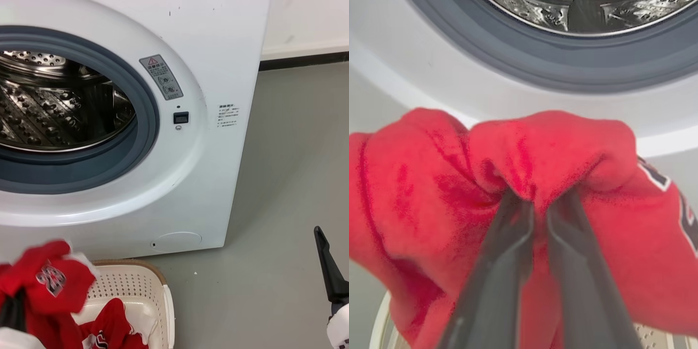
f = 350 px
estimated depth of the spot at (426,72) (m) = 0.33
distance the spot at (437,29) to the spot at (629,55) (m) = 0.17
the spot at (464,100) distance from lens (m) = 0.35
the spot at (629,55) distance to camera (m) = 0.32
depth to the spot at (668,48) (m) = 0.30
